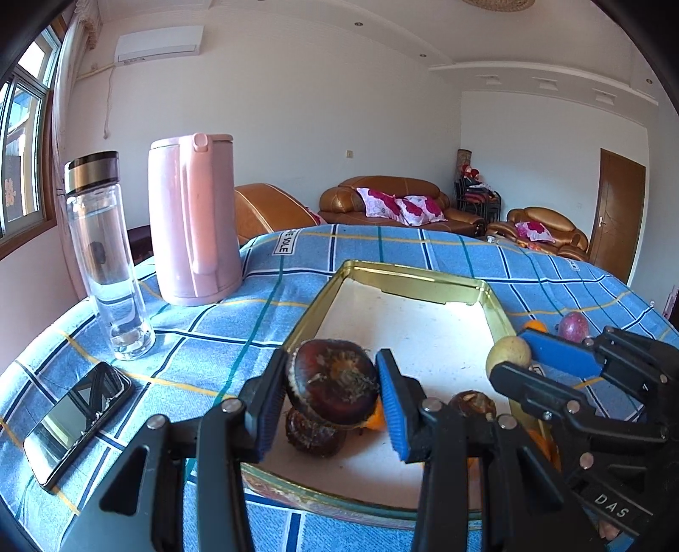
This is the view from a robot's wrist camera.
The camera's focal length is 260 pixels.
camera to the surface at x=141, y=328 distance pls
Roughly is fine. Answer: 23 cm
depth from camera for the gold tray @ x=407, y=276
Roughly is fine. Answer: 33 cm
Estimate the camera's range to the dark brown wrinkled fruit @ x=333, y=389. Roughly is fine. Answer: 9 cm
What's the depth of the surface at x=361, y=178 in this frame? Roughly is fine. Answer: 268 cm
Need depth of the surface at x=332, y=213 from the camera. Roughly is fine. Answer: 252 cm
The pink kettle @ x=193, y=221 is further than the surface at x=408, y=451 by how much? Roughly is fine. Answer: 17 cm
